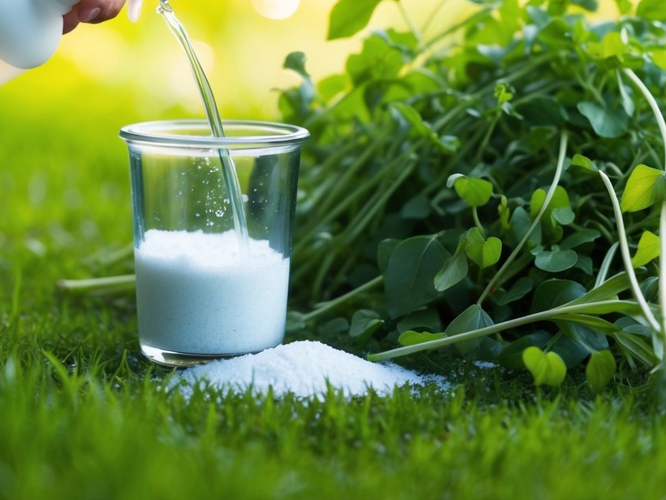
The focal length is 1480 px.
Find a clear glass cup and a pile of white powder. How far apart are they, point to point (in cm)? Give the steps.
Clear glass cup: pixel (208, 236), depth ≈ 79.9 cm
Pile of white powder: pixel (300, 371), depth ≈ 76.4 cm
Difference across the image ≈ 8.3 cm
Depth difference = 79.9 - 76.4 = 3.5 cm
Straight-line distance = sqrt(difference across the image^2 + depth difference^2) = sqrt(8.3^2 + 3.5^2) = 9.0 cm
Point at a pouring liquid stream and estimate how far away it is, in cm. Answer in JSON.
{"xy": [214, 126], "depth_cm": 81.7}
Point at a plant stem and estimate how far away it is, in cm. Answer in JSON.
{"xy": [662, 220], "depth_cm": 74.9}
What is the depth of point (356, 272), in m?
0.903
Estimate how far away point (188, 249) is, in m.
0.794
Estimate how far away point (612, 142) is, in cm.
85.5
